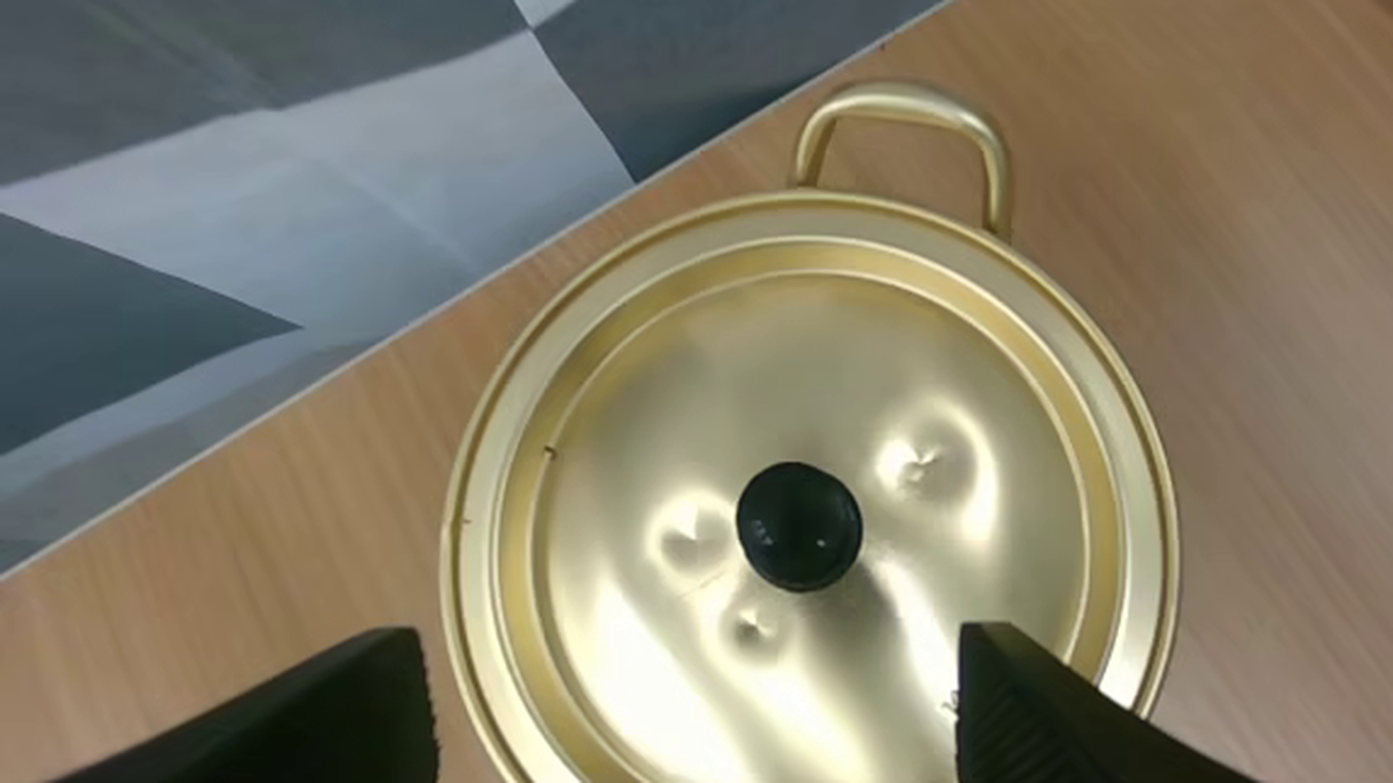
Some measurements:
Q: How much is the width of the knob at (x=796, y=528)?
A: 1.0 inches.
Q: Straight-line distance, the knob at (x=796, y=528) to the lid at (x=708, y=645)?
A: 1.8 inches.
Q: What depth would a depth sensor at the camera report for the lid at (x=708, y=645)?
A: 8.7 inches.
